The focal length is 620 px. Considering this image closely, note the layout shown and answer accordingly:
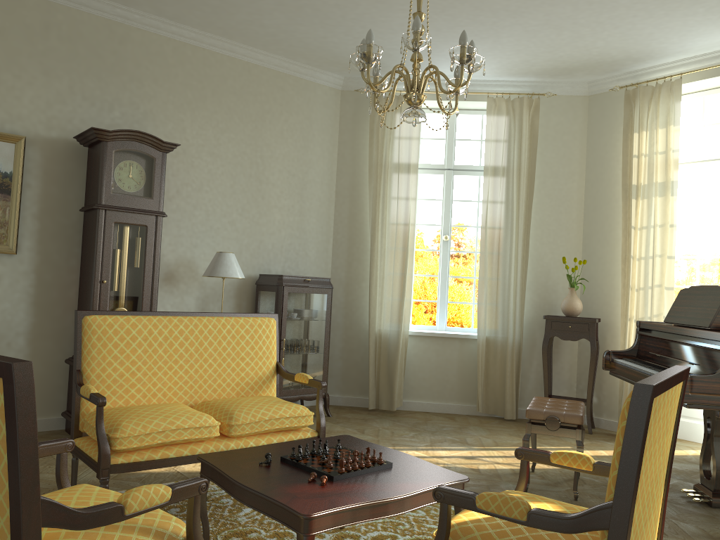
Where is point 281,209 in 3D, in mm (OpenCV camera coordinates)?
(-816, -633, 6488)

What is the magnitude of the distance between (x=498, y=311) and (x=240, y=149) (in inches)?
123

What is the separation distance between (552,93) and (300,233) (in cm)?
310

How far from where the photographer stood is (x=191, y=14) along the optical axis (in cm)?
544

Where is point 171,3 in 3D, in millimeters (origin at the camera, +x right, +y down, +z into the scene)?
(-1579, -2241, 5236)

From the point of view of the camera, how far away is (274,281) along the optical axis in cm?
593

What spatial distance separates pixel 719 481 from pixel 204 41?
5492 millimetres

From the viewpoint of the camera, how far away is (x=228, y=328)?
13.2 feet

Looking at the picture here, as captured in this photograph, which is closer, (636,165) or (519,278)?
(636,165)

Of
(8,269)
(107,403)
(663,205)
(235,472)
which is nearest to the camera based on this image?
(235,472)

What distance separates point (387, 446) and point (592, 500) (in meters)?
1.71

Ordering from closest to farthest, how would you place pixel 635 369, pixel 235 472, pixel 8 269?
pixel 235 472 < pixel 635 369 < pixel 8 269

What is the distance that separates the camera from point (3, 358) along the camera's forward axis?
1457mm

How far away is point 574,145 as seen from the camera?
670cm

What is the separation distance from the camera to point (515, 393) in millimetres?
6539

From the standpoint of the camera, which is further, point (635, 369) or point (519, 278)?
point (519, 278)

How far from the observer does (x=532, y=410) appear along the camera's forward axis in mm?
4127

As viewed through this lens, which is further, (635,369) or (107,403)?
(635,369)

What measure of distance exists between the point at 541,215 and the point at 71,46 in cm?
478

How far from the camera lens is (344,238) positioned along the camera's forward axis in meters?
6.90

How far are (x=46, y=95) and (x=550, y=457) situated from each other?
4735 millimetres

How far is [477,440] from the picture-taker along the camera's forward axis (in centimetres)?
554

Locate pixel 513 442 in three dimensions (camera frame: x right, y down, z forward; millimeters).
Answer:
(1364, 1532, 5534)
